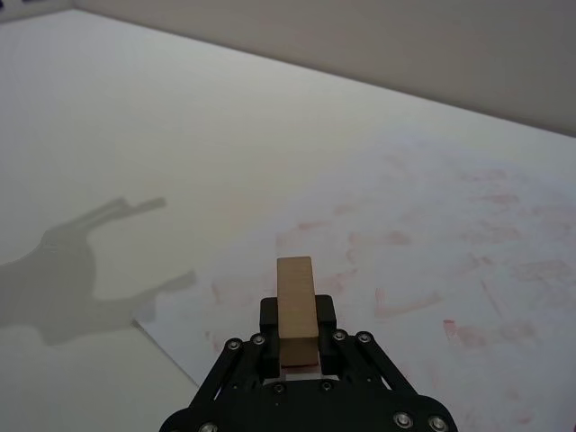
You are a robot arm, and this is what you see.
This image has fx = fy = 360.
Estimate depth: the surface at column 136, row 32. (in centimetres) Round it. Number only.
57

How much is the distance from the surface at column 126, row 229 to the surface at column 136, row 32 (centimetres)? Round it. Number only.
46

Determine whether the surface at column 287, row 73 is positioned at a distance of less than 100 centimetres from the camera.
Yes.

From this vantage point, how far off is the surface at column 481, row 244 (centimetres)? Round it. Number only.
25

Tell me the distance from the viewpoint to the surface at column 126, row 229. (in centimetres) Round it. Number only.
26

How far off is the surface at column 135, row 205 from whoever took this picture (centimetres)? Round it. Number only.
28

